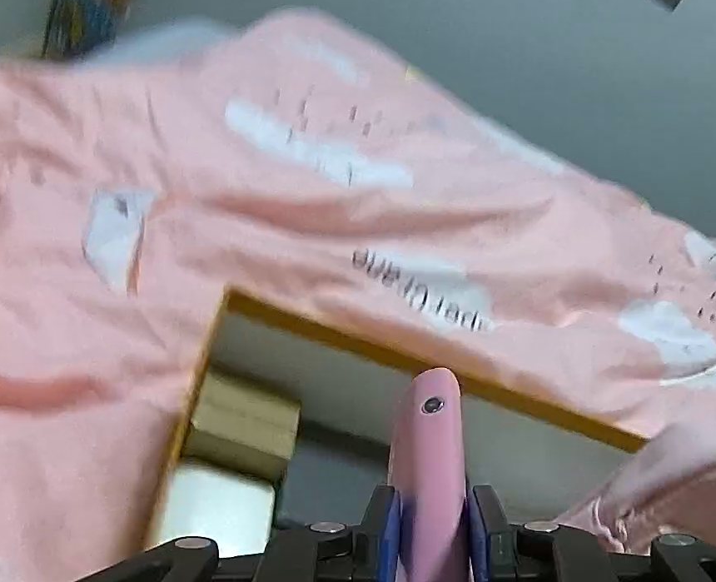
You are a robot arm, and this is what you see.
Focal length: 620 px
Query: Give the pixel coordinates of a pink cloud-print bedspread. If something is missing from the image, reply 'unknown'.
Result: 22,264
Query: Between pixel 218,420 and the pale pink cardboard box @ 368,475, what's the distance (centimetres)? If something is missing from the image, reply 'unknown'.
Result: unknown
